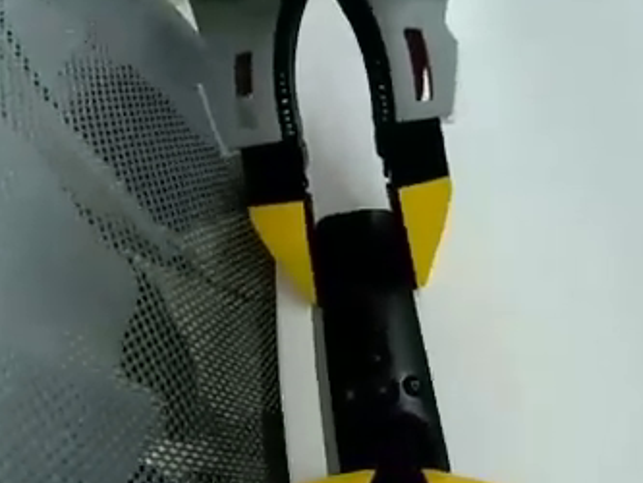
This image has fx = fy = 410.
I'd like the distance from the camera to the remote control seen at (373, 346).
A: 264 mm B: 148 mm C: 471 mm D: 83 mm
B: 148 mm

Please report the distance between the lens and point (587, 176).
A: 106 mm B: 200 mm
B: 200 mm

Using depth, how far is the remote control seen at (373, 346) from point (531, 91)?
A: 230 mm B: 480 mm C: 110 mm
A: 230 mm

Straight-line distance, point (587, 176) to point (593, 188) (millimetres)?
10 mm

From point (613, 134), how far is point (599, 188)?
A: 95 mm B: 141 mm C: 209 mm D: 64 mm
D: 64 mm

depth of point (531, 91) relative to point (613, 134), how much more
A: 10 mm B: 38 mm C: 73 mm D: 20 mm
B: 38 mm

